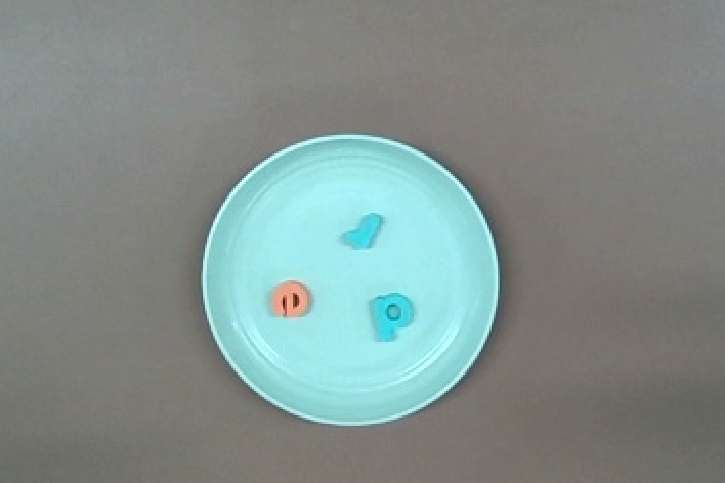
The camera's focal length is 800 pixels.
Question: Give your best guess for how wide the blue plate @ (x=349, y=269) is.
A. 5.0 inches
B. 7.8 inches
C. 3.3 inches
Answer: B. 7.8 inches

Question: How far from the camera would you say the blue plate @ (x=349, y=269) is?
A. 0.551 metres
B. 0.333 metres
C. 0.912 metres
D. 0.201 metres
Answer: A. 0.551 metres

